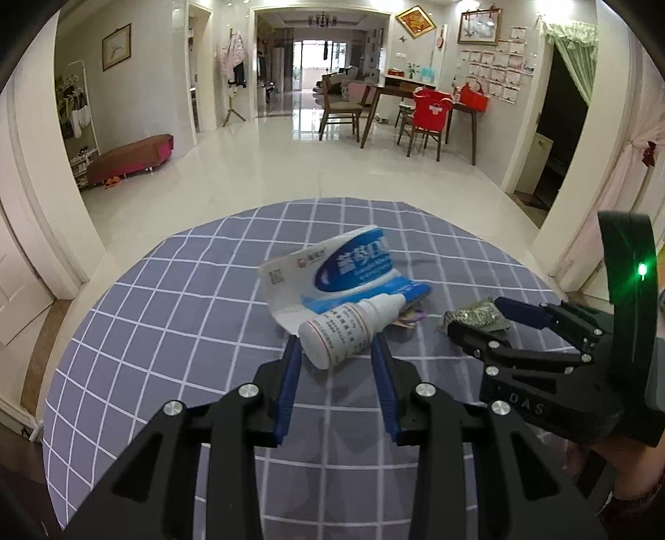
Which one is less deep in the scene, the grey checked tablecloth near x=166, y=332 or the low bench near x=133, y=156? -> grey checked tablecloth
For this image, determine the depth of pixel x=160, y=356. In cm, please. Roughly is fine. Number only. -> 16
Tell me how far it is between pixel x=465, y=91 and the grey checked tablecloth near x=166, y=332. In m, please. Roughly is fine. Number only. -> 3.62
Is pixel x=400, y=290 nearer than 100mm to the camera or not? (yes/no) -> No
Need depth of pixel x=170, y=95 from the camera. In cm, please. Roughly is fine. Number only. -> 201
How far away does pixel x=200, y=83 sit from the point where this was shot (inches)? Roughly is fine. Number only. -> 105
